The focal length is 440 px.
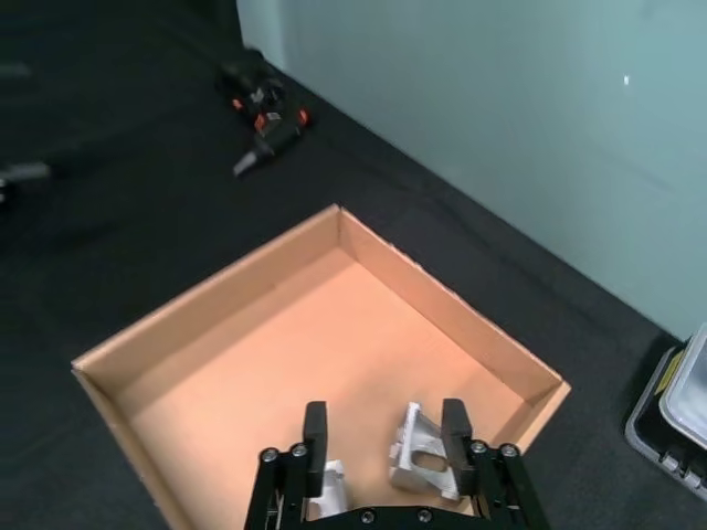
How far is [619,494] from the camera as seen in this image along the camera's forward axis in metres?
0.254

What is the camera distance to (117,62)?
527 millimetres

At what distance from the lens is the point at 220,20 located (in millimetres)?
821

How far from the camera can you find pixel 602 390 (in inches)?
11.63

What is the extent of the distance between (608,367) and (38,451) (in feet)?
1.207

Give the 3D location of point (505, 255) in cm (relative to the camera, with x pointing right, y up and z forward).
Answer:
(12.9, 0.9, 36.7)

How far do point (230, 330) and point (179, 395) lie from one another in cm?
5.3

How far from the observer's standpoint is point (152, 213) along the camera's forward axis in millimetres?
371

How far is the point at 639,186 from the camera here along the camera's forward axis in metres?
0.550

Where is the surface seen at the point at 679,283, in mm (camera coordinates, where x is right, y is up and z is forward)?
(433, -23, 570)

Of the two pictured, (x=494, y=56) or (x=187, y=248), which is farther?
(x=494, y=56)

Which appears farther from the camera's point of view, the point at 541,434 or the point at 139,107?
the point at 139,107

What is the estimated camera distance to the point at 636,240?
58.7cm

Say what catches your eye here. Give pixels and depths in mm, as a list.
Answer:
- box floor (297, 366): 290 mm
- angle iron (424, 463): 248 mm

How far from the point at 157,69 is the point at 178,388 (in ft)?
1.388

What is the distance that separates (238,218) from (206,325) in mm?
114

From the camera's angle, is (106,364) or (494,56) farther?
(494,56)

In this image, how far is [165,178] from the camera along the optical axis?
1.312 feet
